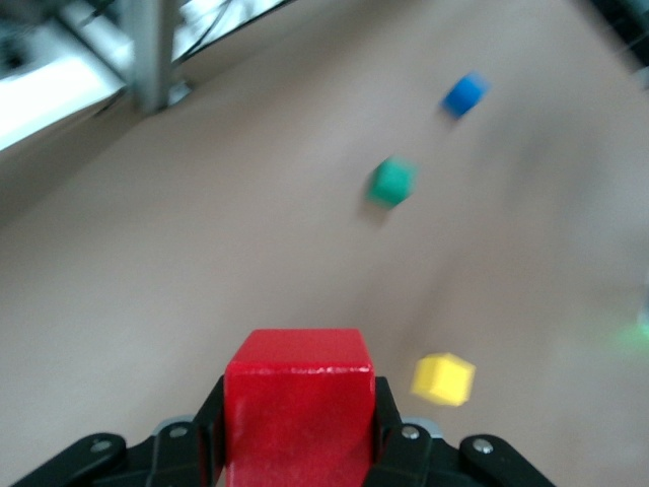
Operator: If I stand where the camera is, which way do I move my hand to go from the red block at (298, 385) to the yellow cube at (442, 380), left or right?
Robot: Right
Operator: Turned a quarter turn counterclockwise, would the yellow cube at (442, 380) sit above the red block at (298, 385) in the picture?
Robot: Yes
